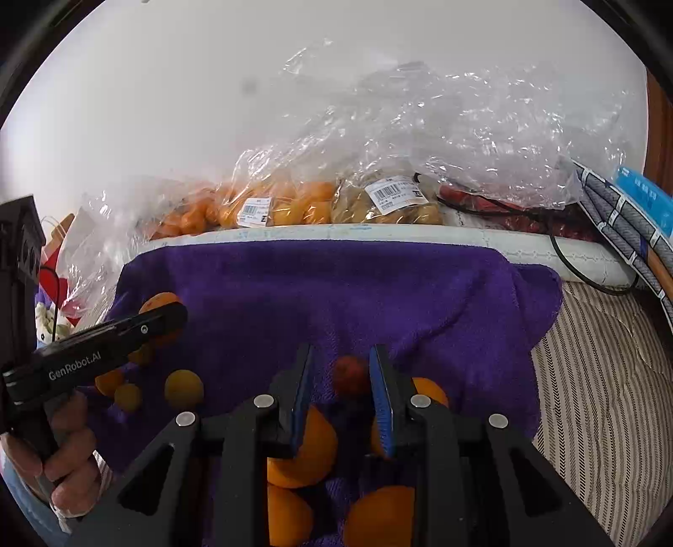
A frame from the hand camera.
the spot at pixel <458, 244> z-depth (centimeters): 16.4
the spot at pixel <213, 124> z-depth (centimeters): 30.3
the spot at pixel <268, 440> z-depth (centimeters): 6.4
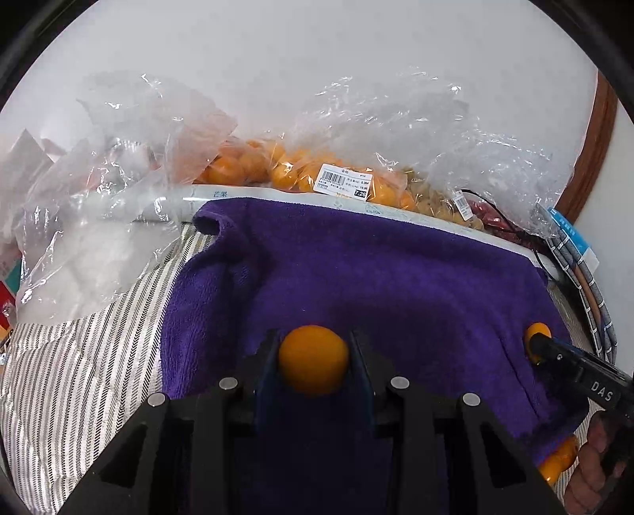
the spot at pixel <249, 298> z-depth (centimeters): 15.0
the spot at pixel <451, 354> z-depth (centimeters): 15.1
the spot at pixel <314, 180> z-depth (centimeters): 24.4
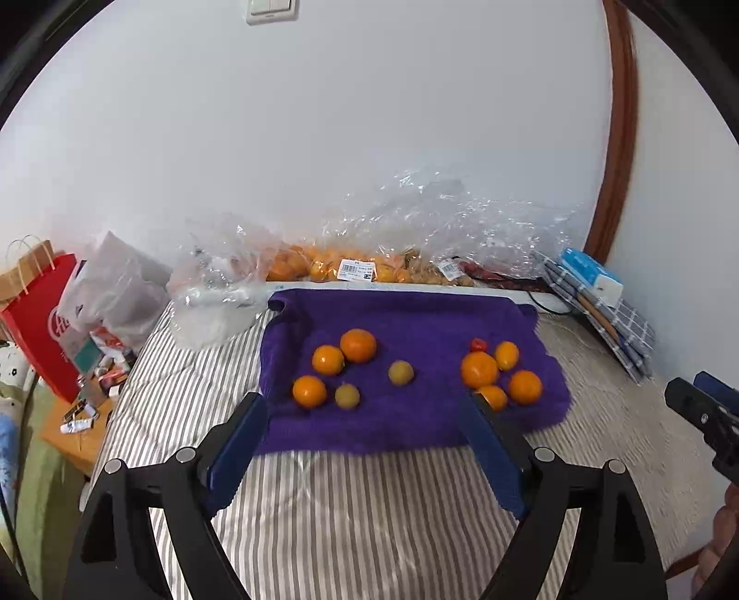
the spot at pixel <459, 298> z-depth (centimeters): 39.9
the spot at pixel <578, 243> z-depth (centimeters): 58.2
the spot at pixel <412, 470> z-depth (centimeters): 23.4
